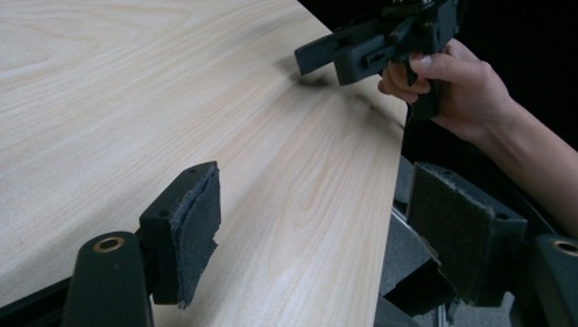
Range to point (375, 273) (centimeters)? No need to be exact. It's about 20 centimeters away.
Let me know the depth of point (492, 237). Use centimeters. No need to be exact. Estimated at 7 centimeters.
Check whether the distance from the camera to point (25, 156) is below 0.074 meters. nope
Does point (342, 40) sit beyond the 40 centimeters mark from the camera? nope
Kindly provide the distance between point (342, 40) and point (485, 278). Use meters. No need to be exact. About 0.25 meters apart.
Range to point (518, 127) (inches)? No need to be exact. Point (518, 127) sits about 10 inches away.
